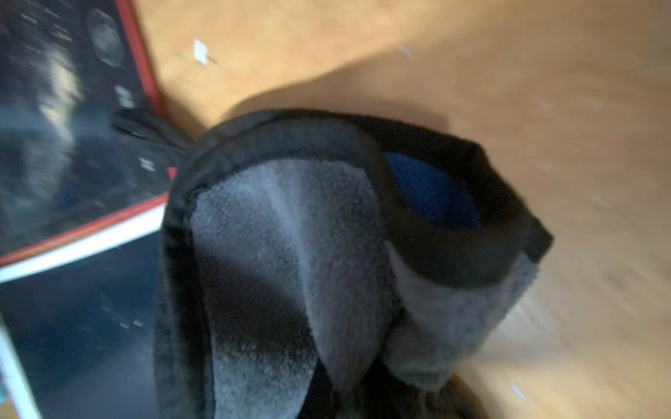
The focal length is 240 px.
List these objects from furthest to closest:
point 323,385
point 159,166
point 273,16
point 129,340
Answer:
point 129,340 > point 159,166 > point 273,16 > point 323,385

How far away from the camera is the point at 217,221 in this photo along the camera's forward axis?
9.2cm

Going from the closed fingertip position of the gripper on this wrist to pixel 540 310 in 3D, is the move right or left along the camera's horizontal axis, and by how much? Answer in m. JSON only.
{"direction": "right", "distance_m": 0.070}

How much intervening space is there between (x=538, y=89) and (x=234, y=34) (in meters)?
0.110

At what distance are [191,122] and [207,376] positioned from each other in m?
0.097

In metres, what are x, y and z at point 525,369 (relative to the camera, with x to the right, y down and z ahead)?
(0.069, 0.054, 0.085)

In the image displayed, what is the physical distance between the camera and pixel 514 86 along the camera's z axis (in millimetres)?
74

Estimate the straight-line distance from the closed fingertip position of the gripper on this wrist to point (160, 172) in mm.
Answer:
107

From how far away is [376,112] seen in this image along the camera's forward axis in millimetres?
85

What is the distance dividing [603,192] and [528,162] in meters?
0.022

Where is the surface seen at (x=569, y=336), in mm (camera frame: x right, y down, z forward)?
(80, 41, 80)

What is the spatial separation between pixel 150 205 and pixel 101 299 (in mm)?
66

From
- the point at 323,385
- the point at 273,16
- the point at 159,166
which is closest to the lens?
the point at 323,385

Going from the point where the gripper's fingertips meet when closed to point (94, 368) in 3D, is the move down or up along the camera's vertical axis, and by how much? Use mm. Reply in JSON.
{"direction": "down", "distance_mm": 39}

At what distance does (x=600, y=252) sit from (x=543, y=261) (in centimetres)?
1.5

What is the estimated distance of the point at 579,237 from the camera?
7.5cm

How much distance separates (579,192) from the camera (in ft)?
0.240

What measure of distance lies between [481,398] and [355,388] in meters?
0.061

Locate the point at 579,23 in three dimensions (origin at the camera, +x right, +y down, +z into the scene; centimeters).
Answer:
(7.0, -5.0, 6.7)

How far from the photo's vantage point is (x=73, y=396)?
0.150m

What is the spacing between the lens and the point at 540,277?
0.261ft

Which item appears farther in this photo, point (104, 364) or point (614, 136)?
point (104, 364)

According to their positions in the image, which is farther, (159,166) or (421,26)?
(159,166)

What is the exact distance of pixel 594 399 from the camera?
0.081 metres

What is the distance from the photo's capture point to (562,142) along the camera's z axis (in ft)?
0.238

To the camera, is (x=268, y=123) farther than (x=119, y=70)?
No

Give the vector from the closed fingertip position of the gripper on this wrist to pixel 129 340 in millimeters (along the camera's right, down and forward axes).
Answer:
(-115, 17, 35)
